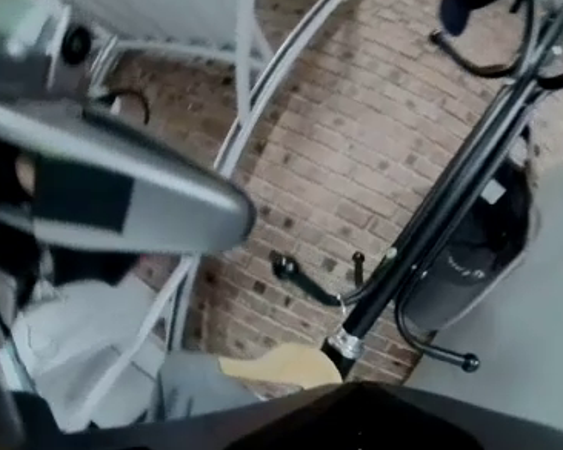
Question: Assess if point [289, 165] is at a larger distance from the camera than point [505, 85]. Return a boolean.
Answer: true

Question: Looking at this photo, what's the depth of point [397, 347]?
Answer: 0.621 m

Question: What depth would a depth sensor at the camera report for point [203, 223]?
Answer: 0.090 m

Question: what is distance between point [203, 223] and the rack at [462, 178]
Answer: 0.236 m

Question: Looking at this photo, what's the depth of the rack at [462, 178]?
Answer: 0.189 m

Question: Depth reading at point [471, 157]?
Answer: 0.186 m

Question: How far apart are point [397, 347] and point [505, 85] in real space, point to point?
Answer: 0.749 m

